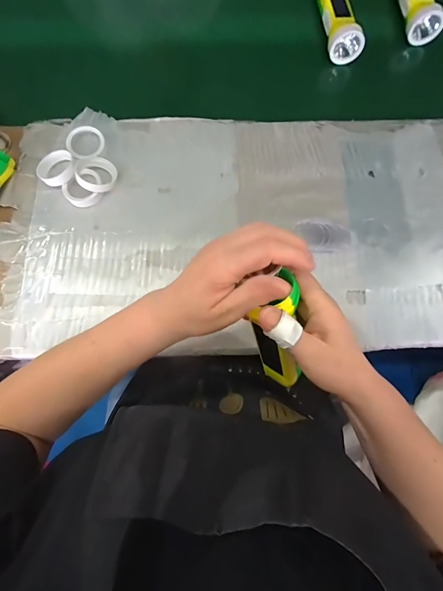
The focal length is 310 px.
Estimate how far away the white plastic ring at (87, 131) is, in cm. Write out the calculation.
Edge pixels: (65, 142), (105, 142)
True size ≈ 5.6 cm
Size in the image = 105 - 65 = 40 px
Distance from the camera = focal length × true size / size in the image = 310 × 5.6 / 40 = 43.4 cm
